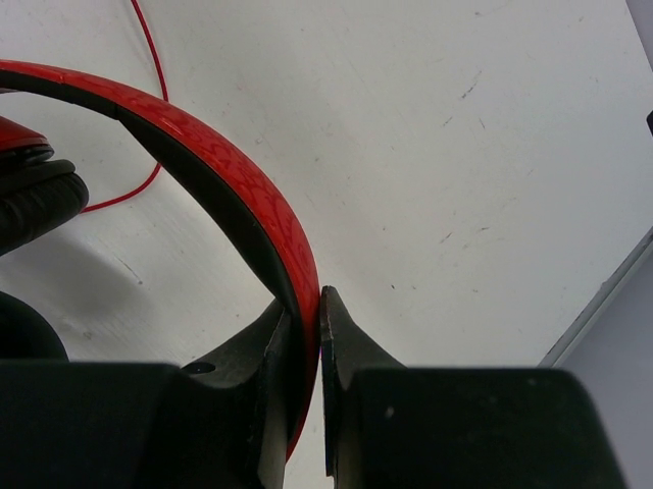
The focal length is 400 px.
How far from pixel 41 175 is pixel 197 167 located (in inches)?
2.53

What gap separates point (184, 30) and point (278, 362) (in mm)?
270

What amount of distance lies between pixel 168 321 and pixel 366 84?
9.48 inches

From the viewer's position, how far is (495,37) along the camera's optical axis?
1.199 ft

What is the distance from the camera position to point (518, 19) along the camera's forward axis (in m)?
0.37

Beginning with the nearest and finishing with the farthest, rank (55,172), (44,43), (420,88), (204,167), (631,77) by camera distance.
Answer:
(204,167), (55,172), (44,43), (420,88), (631,77)

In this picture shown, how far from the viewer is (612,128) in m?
0.43

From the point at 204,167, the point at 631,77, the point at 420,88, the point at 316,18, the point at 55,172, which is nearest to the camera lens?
the point at 204,167

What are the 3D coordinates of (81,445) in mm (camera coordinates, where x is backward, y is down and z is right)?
(-29, 14, -18)

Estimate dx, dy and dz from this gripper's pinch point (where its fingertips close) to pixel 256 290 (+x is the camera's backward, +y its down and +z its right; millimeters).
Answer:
(-159, 15, -48)

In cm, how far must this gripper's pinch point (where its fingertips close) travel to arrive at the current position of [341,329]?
4.5

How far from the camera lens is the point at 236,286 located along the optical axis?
0.993ft

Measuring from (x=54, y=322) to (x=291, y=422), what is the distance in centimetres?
22.4

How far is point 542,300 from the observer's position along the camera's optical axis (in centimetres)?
41.9

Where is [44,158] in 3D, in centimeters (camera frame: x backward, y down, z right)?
(-13.6, -3.2, -9.8)

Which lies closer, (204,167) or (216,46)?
(204,167)

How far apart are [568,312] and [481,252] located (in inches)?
5.71

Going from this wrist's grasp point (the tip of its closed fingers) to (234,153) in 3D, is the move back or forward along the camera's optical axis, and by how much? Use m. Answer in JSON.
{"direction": "back", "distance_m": 0.033}

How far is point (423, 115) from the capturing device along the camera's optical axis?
34.7cm

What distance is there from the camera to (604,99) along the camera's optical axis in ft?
1.39

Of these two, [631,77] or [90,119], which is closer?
[90,119]

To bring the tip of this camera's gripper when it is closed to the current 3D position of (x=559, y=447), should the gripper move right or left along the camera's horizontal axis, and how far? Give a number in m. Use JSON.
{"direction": "right", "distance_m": 0.024}

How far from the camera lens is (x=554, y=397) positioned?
33mm

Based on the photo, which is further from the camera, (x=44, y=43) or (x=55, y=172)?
(x=44, y=43)

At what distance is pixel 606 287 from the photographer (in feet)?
1.53

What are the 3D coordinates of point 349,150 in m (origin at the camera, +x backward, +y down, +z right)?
(-0.325, -0.082, 0.018)

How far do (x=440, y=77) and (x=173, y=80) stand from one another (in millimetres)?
221
